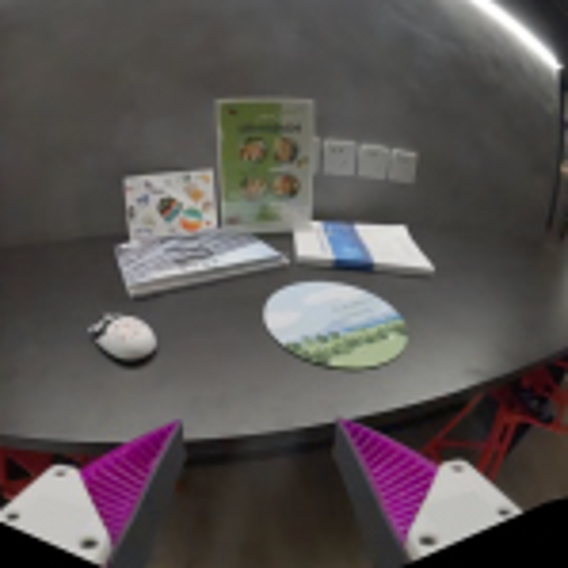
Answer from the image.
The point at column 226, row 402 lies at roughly 33.2 cm from the camera.
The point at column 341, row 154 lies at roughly 81.1 cm from the camera.
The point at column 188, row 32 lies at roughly 58.1 cm from the camera.
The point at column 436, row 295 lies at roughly 59.2 cm from the camera.
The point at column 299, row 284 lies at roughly 58.0 cm from the camera.
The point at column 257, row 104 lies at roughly 63.7 cm from the camera.
